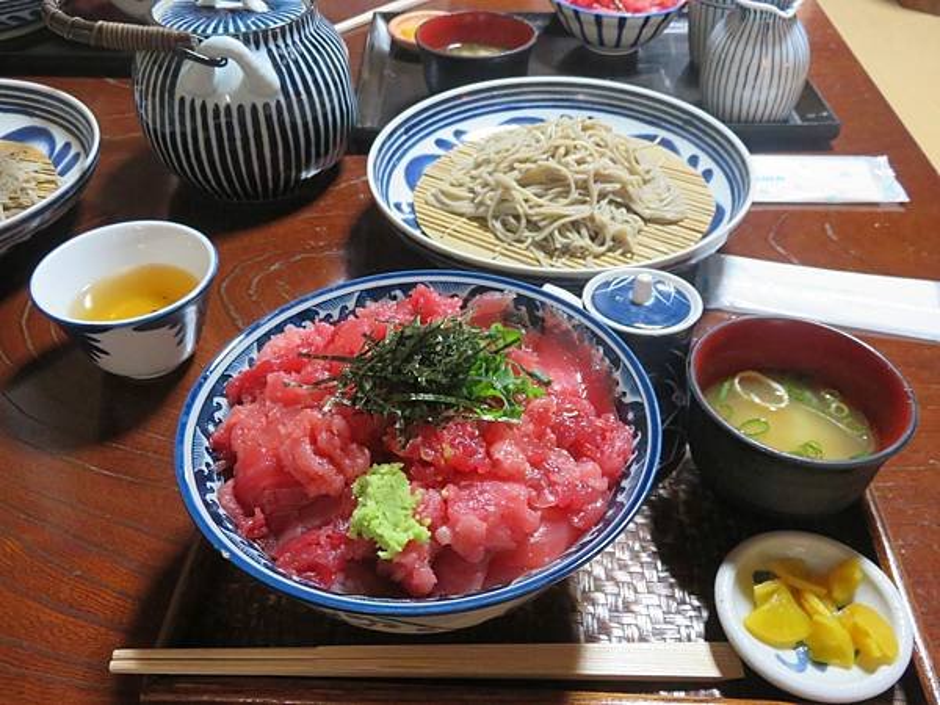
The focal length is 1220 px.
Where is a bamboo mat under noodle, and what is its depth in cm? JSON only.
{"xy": [503, 253], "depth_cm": 62.2}
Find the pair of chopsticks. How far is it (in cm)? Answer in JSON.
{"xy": [453, 661], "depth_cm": 43.5}
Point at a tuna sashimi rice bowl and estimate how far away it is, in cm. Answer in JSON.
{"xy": [417, 445], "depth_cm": 43.5}
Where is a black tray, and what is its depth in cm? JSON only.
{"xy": [577, 60], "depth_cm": 84.5}
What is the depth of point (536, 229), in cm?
64.0
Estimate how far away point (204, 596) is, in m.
0.46
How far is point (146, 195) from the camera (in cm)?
68.4
